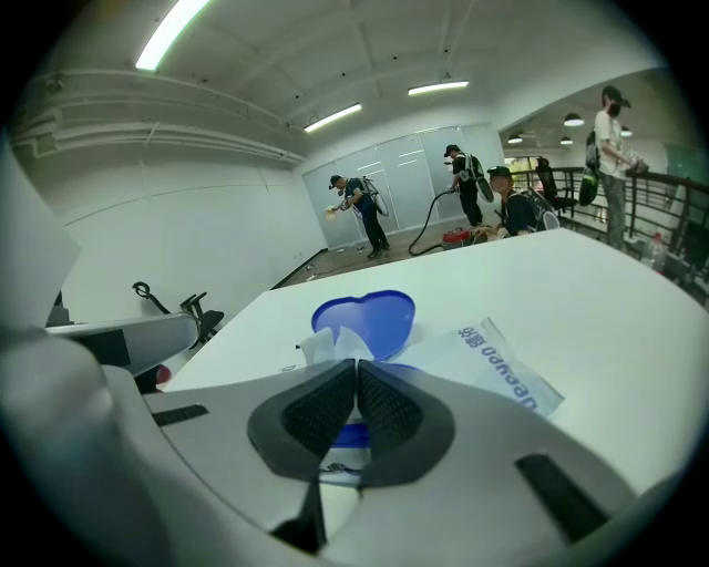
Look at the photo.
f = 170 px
(1) Of point x=394, y=278 and point x=441, y=296, which lies nearer to the camera? Answer in a sentence.
Solution: Checking point x=394, y=278 against point x=441, y=296, the one with less depth is point x=441, y=296.
(2) Depth estimate for point x=212, y=202, please. Tell me briefly.
Solution: Point x=212, y=202 lies at roughly 2.04 m from the camera.
(3) Length of the straight line joining point x=376, y=236 and point x=441, y=296? Answer in a sentence.
Solution: A straight line from point x=376, y=236 to point x=441, y=296 would be 2.89 m long.
(4) Please compute the straight-line distance between point x=394, y=278 and point x=212, y=202. Tell me briefly.
Solution: Straight-line distance, point x=394, y=278 to point x=212, y=202: 3.20 m.
(5) Need depth of point x=289, y=167 from the camera. Tell me briefly.
Solution: Measured from the camera, point x=289, y=167 is 3.93 m away.
(6) Estimate the distance from the camera to point x=376, y=236. Answer in a sentence.
Solution: From the viewpoint of this photo, point x=376, y=236 is 2.99 m away.
